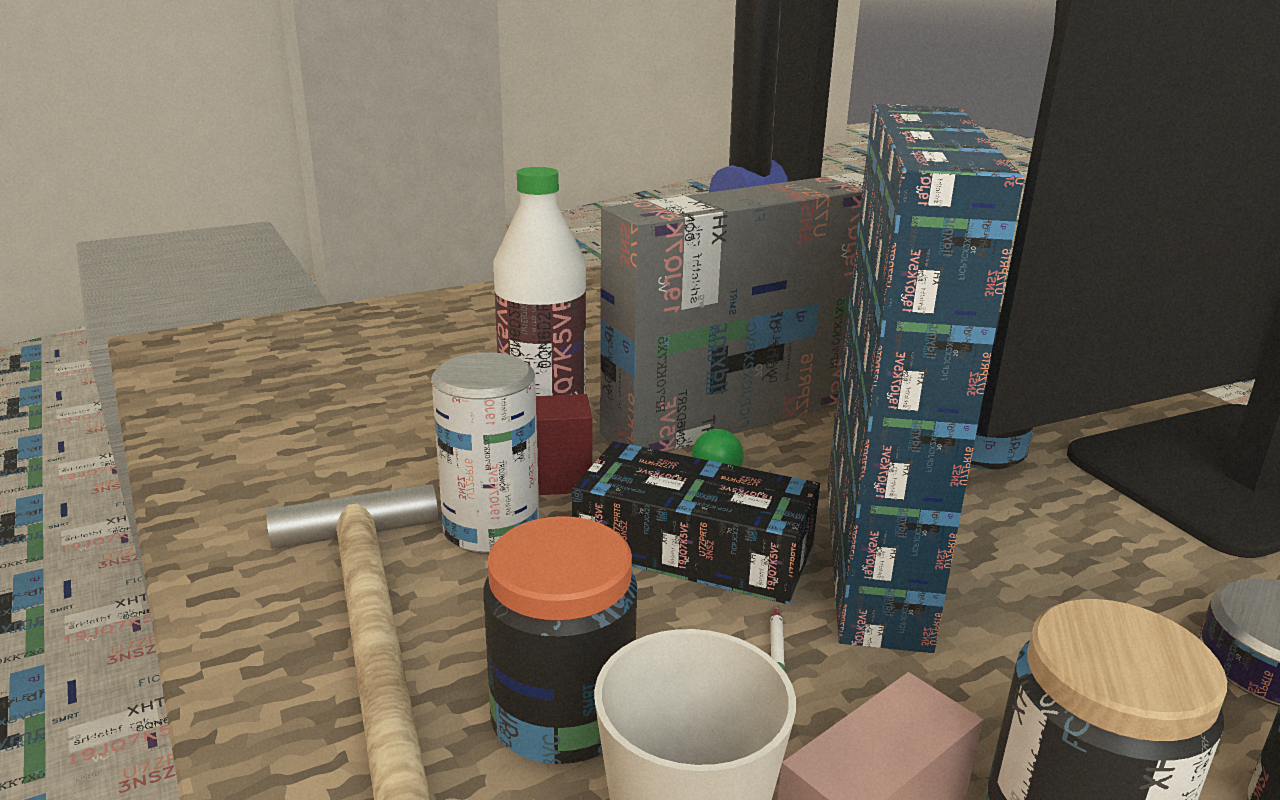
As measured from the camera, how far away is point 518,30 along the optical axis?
3.80m

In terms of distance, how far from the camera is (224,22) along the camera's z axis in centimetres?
300.8

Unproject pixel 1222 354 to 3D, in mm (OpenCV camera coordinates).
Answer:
(411, -32, 707)

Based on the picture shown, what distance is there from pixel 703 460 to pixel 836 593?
12.7cm

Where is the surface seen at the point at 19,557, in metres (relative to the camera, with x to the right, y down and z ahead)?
(-1.198, 0.304, 1.937)

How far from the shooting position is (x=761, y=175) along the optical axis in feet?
3.53

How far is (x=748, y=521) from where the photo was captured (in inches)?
24.42

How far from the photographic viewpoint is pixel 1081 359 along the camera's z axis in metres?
0.65

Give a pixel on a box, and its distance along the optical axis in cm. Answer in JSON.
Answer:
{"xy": [703, 518], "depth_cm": 62.5}

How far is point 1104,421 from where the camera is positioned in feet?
2.85

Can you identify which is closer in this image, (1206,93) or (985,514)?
(1206,93)

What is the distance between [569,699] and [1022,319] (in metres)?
0.35

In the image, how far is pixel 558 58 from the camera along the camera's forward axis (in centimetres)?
398.4

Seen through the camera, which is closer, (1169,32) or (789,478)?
(1169,32)

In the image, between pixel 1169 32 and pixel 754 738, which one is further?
pixel 1169 32

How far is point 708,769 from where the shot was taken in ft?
1.22

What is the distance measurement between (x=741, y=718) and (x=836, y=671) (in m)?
0.15

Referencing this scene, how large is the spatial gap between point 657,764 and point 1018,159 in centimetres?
556.4
